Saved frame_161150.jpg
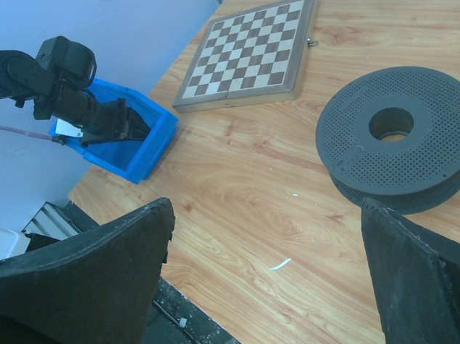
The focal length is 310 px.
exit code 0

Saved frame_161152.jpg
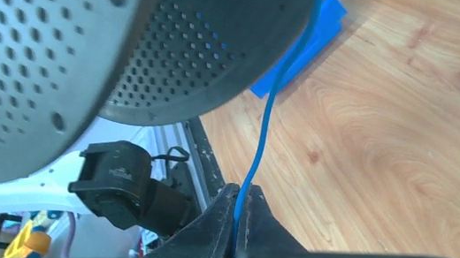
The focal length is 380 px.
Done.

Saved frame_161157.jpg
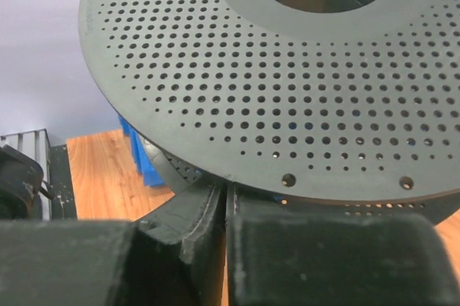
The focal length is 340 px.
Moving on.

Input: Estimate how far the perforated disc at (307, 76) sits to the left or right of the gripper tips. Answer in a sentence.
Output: The arm's lateral step to align the jaws with the perforated disc at (307, 76) is 1.1 in right.
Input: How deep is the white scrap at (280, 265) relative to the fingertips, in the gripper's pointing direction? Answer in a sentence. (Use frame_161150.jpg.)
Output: The along-axis distance from the fingertips to the white scrap at (280, 265) works out to 3.6 in.
